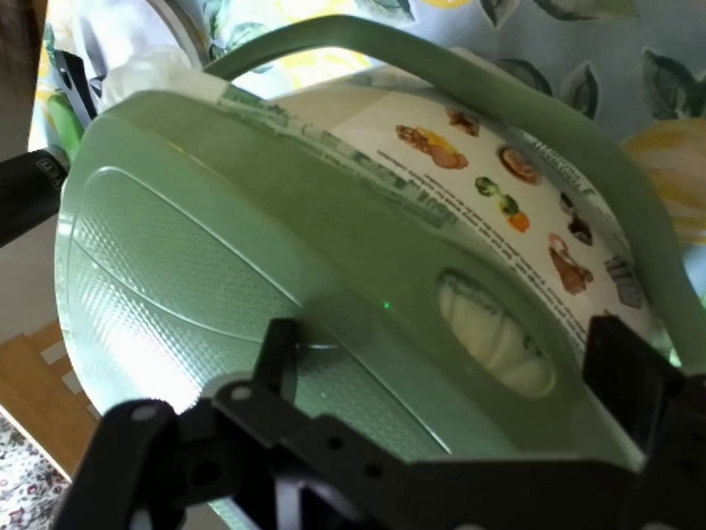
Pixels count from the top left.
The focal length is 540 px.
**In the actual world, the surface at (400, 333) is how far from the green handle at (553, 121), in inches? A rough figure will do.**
5 inches

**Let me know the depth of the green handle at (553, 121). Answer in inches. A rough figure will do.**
8 inches

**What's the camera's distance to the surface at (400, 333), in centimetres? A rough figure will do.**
14 centimetres

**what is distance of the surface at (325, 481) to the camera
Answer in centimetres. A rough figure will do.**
8 centimetres

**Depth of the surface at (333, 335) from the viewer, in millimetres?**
147 millimetres

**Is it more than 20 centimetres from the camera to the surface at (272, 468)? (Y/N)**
N

